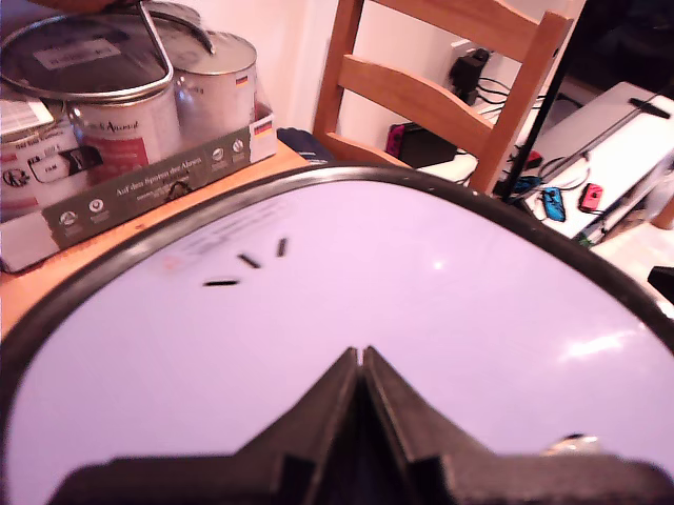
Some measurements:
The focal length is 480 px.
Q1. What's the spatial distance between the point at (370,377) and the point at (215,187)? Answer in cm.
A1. about 48.8 cm

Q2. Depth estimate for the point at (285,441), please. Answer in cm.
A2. about 8.3 cm

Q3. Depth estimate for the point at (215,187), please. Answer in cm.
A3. about 56.2 cm

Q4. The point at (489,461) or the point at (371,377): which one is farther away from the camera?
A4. the point at (371,377)

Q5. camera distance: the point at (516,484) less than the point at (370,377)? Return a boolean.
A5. true

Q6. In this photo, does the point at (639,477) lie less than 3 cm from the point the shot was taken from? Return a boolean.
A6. false

